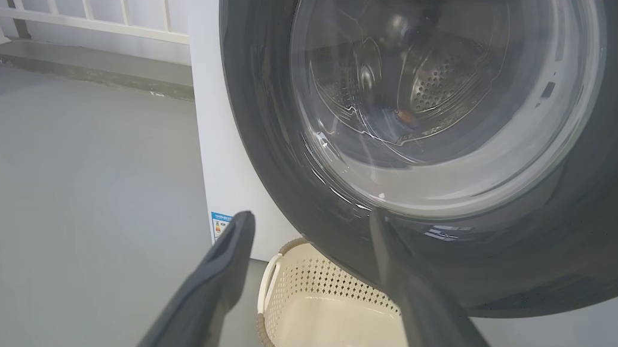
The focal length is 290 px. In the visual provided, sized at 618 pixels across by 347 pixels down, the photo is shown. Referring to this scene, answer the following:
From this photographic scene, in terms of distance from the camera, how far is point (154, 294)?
55.1 centimetres

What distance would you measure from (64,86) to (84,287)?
1010 millimetres

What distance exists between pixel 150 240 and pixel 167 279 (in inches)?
4.75

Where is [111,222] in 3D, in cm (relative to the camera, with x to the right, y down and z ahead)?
(-45.3, 11.2, 68.1)

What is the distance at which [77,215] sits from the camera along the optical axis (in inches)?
26.87

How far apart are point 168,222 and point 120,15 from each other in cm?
91.3

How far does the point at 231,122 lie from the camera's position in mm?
441

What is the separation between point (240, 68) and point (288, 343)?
0.454 metres

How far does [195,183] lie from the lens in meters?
0.802

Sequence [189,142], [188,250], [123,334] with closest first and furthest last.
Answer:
[123,334] < [188,250] < [189,142]

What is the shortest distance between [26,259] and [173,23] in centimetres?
88.8

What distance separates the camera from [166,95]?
1.185 m

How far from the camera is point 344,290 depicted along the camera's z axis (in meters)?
0.576

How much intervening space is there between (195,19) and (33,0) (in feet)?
4.368

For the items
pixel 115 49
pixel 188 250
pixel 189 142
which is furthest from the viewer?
pixel 115 49

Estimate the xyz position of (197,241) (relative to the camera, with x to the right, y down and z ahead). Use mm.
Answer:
(-249, 152, 664)

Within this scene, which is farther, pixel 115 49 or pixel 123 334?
pixel 115 49

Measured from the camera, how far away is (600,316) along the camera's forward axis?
594mm

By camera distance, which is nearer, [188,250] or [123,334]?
[123,334]

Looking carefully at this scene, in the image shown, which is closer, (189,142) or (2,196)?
(2,196)

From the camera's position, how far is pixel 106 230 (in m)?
0.661

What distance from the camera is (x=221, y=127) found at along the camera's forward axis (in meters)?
0.451

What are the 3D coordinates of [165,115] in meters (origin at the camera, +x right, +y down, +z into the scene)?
(-0.524, -0.210, 1.073)
